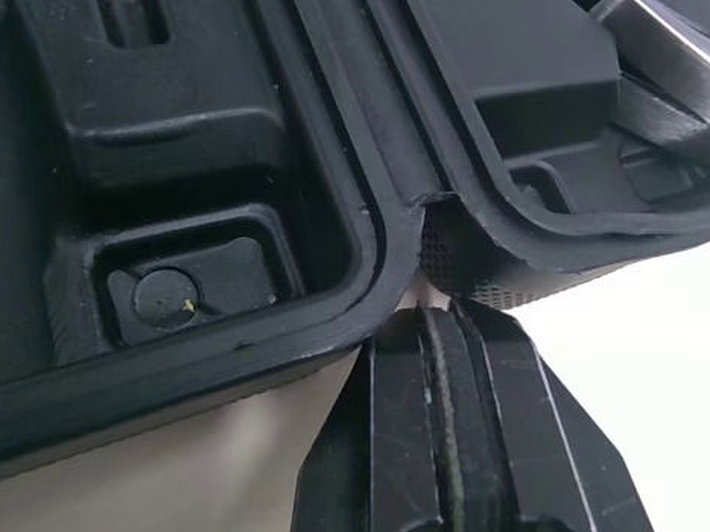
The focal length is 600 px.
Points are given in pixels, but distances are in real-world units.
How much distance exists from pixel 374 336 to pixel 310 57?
41mm

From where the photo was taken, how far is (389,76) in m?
0.09

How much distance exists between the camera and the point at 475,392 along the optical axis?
68 millimetres

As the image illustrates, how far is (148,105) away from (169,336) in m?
0.04

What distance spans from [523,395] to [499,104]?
0.05 m

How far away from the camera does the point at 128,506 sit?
0.298 ft

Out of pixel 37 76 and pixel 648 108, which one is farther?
pixel 648 108

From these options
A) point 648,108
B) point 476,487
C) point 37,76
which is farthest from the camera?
point 648,108

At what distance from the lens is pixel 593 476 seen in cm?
5.9

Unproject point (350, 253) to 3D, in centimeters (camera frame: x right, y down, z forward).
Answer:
(-0.1, -0.2, 7.4)

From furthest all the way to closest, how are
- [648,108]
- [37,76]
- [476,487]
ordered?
1. [648,108]
2. [37,76]
3. [476,487]

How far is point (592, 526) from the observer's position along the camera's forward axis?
0.179 ft

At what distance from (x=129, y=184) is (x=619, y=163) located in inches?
3.40

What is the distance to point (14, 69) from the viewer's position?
0.09 meters

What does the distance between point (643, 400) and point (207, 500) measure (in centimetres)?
8.3

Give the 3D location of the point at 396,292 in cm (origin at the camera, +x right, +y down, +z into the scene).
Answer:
(0.5, 0.3, 7.1)

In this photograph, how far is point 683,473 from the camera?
10.9cm

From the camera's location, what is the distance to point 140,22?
0.09m

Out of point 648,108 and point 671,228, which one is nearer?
point 671,228

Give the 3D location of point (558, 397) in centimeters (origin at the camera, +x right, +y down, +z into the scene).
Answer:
(2.4, 1.5, 6.9)

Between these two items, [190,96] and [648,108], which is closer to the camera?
[190,96]

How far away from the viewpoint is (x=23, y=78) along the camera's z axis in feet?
0.28

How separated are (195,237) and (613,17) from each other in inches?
3.33
